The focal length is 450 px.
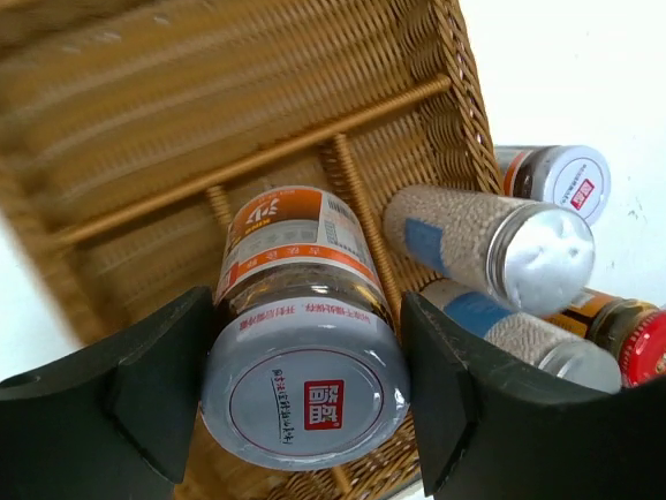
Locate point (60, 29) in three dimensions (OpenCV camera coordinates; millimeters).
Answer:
(-157, -128, 255)

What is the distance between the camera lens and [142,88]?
282mm

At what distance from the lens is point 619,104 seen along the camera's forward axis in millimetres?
434

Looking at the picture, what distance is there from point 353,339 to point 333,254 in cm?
3.6

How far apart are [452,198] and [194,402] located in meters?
0.216

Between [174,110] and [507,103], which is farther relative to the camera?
[507,103]

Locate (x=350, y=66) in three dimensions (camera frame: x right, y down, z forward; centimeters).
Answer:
(1.3, -13.3, 32.7)

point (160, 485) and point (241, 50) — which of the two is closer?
point (160, 485)

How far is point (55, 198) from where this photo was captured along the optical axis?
273 mm

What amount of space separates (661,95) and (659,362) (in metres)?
0.284

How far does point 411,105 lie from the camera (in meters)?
0.349

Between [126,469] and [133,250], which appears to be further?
[133,250]

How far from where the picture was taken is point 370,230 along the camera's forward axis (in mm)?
305

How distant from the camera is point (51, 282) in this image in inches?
9.44

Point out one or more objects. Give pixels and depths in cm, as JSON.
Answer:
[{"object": "held brown jar", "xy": [303, 372], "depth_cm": 12.2}]

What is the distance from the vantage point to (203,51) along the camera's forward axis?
11.42 inches

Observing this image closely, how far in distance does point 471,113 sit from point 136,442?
292 mm

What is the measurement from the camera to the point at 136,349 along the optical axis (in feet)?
0.303
